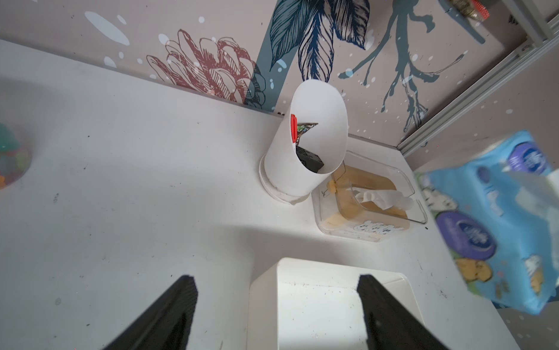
**Distance, the point at (170, 305) to the point at (351, 237)? [mm] Just the number.**
391

**Guess how far the point at (313, 53) is from the lens. [mm] Just the number.**
483

**Which of the point at (342, 232) and the point at (244, 88) is at the front, depth-wise?**
point at (342, 232)

